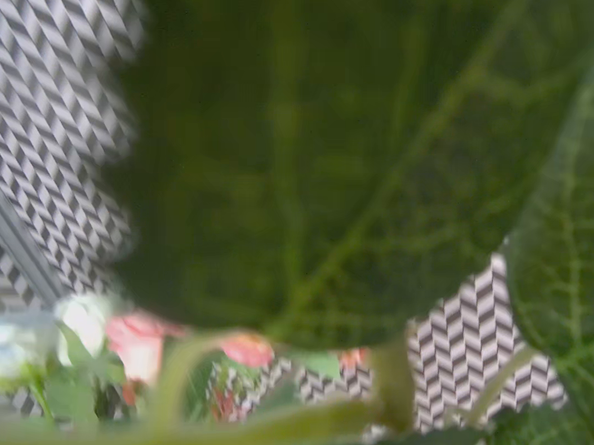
Q1. From this vantage point, how far off is the spot at pixel [51, 6] (inches)? Roughly is fine. Tell me briefly.
A1. About 20 inches from the camera.

Q2. Tell me the distance from the viewpoint to the spot at pixel [443, 332]. Report lengths in inches. Roughly is fine. Tell me briefly.
A2. Its depth is about 20 inches.

Q3. Check whether the distance from the camera to the spot at pixel [24, 118] exceeds 10 inches.
A3. yes

Q4. For this image, determine the depth of the spot at pixel [0, 48]. Report lengths in inches. Roughly is fine. Tell me briefly.
A4. Roughly 22 inches from the viewpoint.

